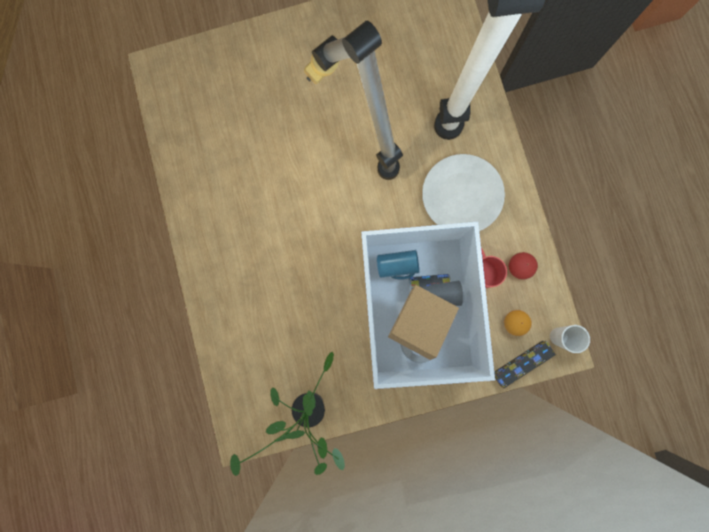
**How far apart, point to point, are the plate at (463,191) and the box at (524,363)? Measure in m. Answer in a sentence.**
That's roughly 0.5 m.

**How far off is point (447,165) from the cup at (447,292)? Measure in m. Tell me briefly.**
About 0.4 m apart.

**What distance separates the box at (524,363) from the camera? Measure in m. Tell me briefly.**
Maybe 1.3 m.

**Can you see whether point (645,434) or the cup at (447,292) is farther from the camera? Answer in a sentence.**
The more distant is point (645,434).

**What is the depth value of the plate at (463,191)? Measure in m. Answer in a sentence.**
That's 1.4 m.

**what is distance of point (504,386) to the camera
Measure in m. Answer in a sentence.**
That's 1.3 m.

